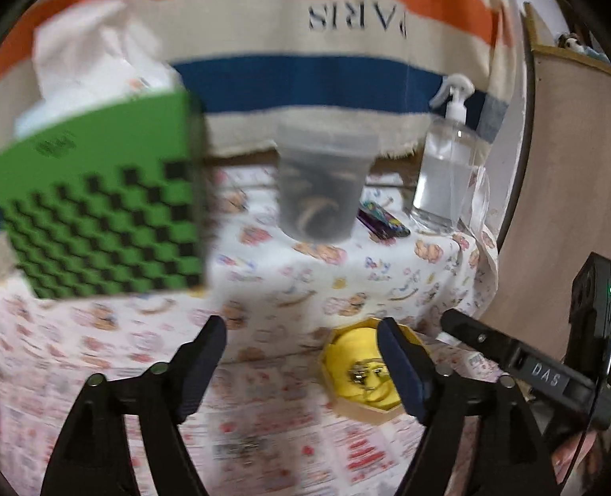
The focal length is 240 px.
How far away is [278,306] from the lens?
0.225 meters

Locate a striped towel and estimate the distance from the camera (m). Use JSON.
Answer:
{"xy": [301, 81], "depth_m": 0.217}

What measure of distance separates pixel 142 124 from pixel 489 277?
1.500ft

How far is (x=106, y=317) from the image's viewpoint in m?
0.165

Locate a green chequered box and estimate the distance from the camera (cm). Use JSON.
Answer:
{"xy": [103, 220], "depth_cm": 11.1}

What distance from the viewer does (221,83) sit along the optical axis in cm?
18.8

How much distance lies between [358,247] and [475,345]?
0.139 m

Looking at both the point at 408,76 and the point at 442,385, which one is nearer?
the point at 442,385

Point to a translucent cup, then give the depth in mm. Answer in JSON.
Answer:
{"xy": [321, 196], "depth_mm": 204}

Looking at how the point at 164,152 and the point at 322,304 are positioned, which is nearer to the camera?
the point at 164,152

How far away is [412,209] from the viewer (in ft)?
0.998

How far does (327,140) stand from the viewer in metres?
0.174

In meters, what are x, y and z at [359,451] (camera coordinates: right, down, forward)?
(0.054, 0.197, 0.171)

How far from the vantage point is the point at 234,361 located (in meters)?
0.251

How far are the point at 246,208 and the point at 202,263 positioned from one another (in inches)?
5.17

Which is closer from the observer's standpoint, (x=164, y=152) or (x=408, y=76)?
(x=164, y=152)

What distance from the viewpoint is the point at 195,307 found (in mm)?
193

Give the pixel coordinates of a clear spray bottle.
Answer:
(446, 169)

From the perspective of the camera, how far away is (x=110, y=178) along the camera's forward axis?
101mm

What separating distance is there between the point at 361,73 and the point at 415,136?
0.344 ft

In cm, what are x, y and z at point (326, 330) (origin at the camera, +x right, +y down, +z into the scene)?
(2.4, 9.4, 26.8)
